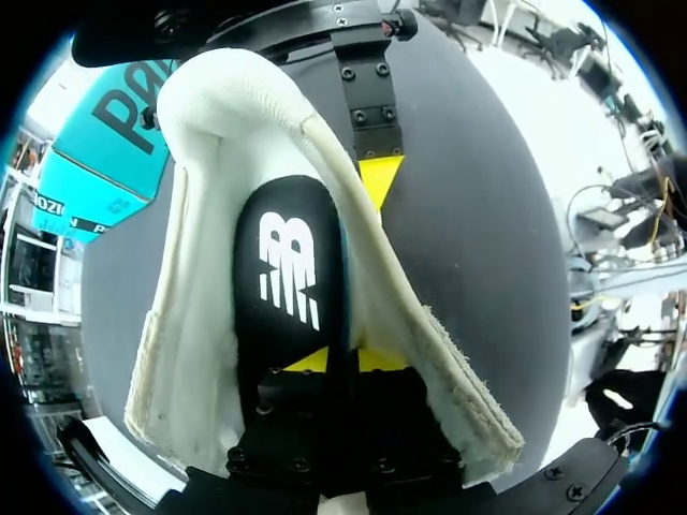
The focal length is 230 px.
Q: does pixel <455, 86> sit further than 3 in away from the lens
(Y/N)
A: Y
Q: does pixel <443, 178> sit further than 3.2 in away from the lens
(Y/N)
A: Y
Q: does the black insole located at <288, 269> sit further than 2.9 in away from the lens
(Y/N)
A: Y
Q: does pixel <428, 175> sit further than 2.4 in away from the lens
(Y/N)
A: Y
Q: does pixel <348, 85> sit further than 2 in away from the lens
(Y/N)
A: Y
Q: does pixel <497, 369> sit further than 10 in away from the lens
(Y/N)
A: N
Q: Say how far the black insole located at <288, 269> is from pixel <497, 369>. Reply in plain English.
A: The distance is about 6 in.
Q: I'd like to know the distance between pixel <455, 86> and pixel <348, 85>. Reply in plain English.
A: It comes to 7 in.
